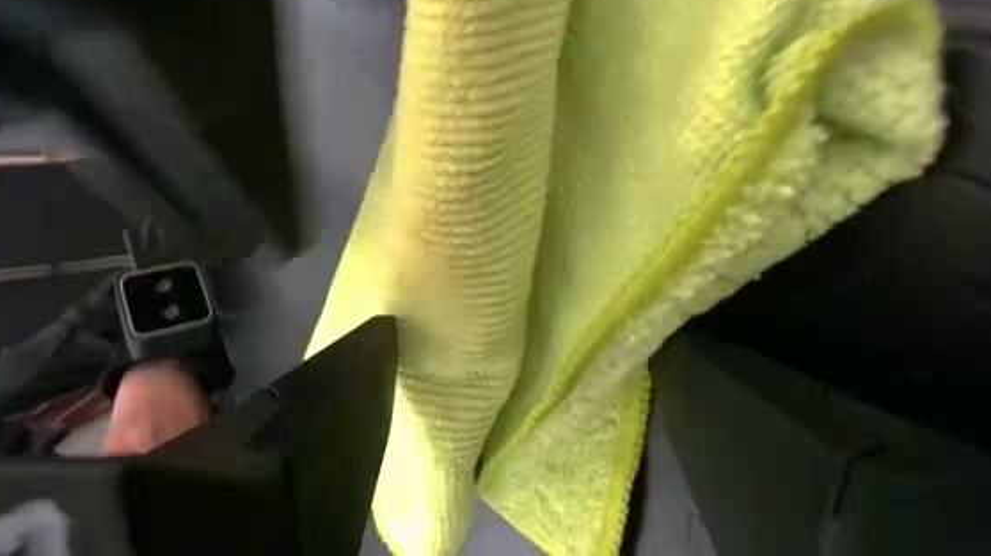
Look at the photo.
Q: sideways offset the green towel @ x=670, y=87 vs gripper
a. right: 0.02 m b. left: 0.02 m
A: a
